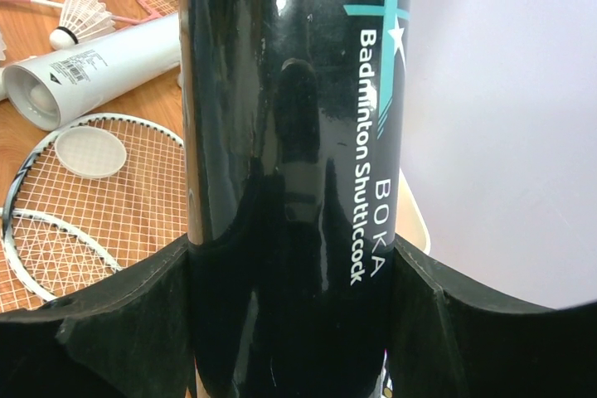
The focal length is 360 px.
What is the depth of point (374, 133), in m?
0.09
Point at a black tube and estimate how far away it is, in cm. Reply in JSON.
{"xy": [295, 62], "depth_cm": 8.0}
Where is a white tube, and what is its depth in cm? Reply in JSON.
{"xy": [58, 84], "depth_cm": 33.6}
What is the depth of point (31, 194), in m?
0.32
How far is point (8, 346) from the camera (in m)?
0.05
